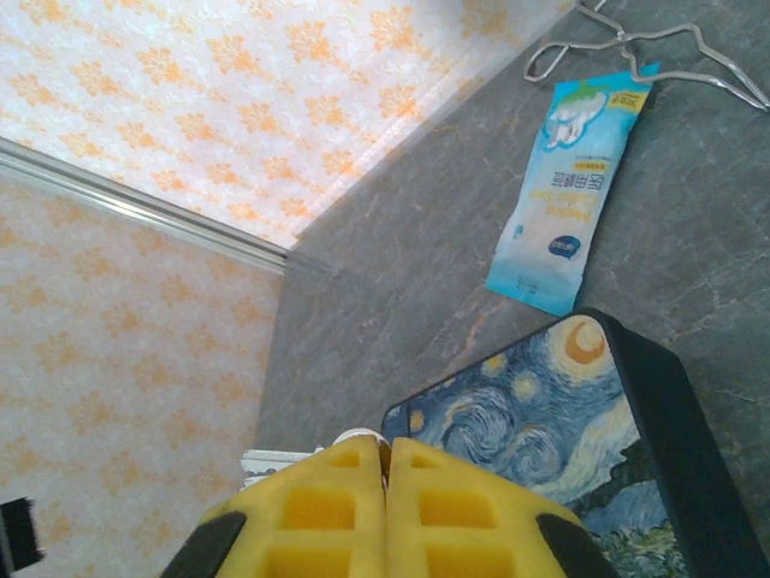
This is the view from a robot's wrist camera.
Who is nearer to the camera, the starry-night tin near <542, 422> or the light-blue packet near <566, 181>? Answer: The closer one is the starry-night tin.
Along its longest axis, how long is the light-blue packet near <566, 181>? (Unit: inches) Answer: close to 6.9 in
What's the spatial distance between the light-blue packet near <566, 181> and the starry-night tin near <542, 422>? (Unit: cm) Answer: Around 19.1 cm.
